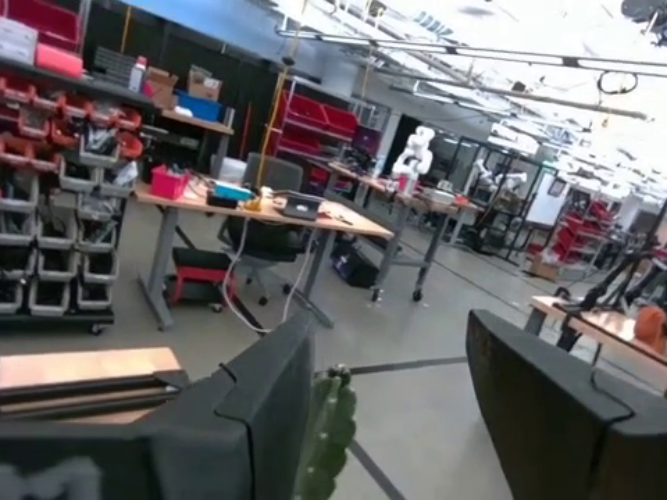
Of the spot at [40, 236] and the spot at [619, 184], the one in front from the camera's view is the spot at [40, 236].
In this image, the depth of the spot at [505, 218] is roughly 20.1 feet.
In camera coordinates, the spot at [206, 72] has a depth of 15.9 feet.
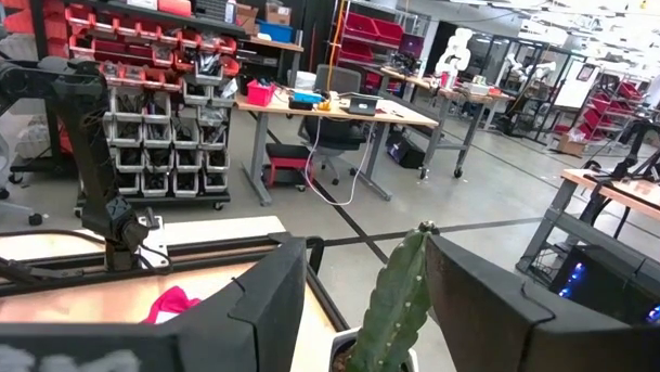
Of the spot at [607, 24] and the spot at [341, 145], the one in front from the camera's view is the spot at [341, 145].
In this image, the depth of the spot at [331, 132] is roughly 10.2 feet.
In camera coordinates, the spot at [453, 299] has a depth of 0.3 feet.
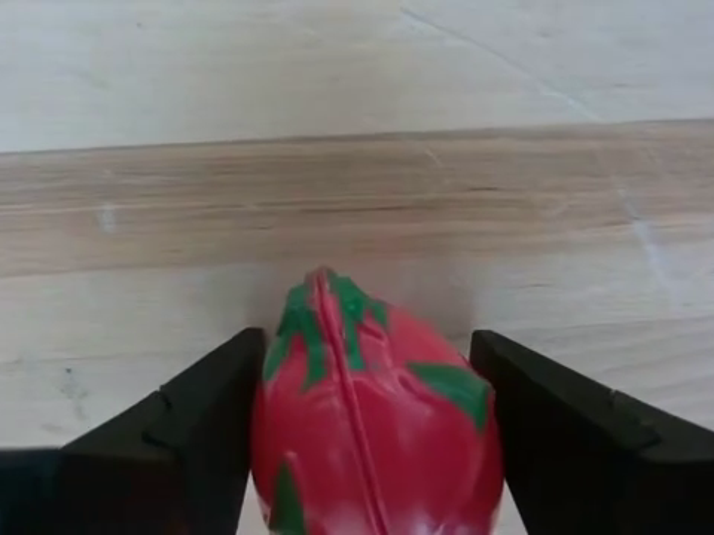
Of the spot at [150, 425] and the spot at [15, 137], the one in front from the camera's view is the spot at [150, 425].
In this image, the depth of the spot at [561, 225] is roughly 0.3 feet.
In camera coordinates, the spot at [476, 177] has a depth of 0.3 feet.
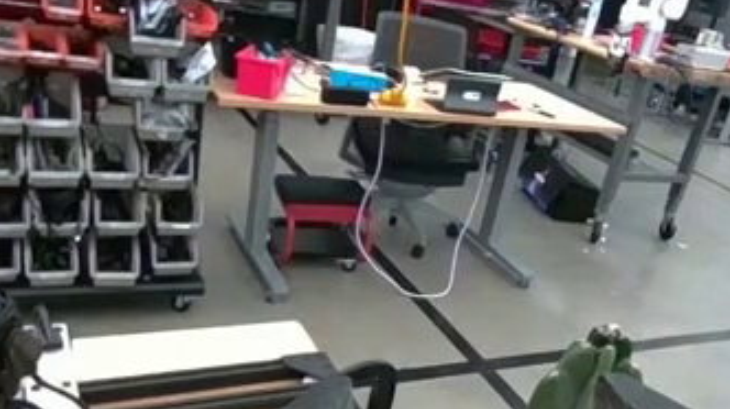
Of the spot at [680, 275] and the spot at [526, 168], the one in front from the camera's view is the spot at [680, 275].
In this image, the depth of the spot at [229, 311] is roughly 8.4 feet.
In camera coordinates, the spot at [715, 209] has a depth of 15.5 feet.
